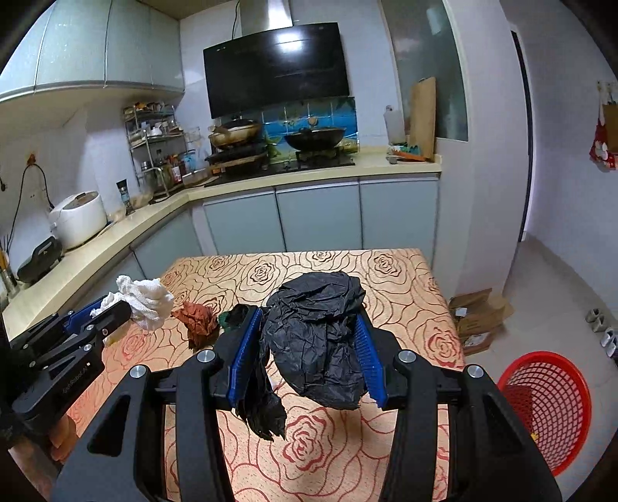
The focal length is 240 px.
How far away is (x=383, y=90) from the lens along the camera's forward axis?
1.179 metres

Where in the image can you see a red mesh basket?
[547, 409]

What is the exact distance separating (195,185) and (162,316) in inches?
48.77

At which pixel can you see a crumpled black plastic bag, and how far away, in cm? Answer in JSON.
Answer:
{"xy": [321, 335], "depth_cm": 9.9}

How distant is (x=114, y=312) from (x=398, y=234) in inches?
43.35

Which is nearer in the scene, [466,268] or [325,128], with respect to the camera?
[466,268]

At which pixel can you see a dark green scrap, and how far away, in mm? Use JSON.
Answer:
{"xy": [224, 319], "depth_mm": 320}

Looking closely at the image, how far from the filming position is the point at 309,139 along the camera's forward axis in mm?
1013

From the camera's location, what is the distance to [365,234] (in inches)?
42.25

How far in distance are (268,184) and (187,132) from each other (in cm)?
91.6

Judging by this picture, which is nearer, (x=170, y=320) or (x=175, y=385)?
(x=175, y=385)

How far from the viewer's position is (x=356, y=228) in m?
1.061

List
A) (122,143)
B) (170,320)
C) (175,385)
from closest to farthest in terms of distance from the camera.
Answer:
(175,385) → (170,320) → (122,143)

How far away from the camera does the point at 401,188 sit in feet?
3.146

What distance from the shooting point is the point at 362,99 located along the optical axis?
122.7 centimetres

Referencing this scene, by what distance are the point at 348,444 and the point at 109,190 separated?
132.4 cm

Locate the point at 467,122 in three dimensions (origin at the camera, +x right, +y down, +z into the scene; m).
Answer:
(0.557, -0.456, 0.589)

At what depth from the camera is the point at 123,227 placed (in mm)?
723

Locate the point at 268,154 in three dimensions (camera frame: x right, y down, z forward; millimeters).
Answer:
(-252, -647, 1440)

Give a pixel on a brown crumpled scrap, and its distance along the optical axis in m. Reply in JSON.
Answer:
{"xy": [199, 320], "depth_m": 0.312}

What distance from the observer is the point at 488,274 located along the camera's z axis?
0.840 m
